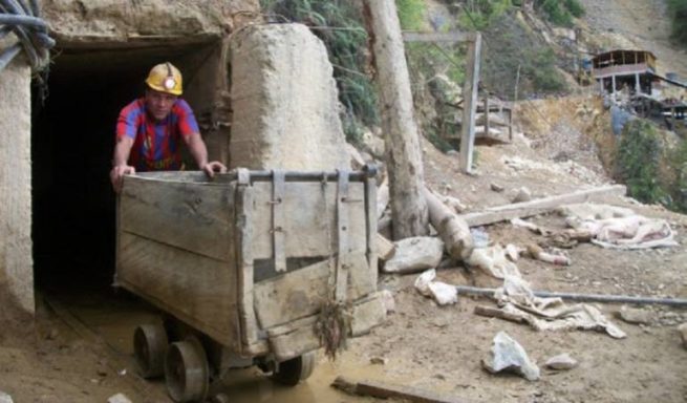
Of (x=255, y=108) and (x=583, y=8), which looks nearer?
(x=255, y=108)

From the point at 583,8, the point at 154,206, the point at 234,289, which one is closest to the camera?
the point at 234,289

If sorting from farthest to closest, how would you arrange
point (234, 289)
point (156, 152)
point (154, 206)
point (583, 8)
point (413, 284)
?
point (583, 8) > point (413, 284) > point (156, 152) > point (154, 206) > point (234, 289)

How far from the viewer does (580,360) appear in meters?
4.46

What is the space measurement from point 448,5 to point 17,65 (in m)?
23.7

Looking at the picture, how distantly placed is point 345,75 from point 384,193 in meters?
2.59

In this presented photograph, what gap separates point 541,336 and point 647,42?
40.4m

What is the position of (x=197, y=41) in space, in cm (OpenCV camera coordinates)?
(-126, -138, 533)

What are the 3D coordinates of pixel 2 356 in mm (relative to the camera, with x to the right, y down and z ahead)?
(-2090, 948, 3779)

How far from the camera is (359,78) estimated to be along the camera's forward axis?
9.37 meters

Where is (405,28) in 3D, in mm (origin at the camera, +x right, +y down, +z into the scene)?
(1224, -3413, 12195)

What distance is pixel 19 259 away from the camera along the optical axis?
4105mm

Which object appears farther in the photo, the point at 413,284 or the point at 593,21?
the point at 593,21

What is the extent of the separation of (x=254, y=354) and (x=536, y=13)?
33.3 m

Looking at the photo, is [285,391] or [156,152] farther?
[156,152]

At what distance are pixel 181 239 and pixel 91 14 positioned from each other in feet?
7.70

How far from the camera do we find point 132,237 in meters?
3.93

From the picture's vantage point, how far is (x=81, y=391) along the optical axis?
3514 millimetres

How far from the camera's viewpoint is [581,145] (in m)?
24.1

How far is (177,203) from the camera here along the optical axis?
10.9 ft

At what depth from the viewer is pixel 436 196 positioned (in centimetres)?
752

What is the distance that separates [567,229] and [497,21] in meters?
21.3

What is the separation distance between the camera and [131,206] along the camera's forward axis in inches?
154
